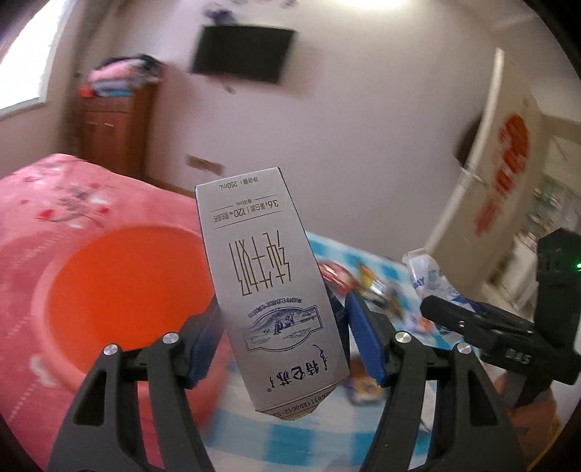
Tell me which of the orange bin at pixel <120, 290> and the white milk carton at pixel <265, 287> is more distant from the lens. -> orange bin
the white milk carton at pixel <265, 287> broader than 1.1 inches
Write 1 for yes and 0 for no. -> 1
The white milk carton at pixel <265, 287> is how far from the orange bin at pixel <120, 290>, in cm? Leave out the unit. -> 24.3
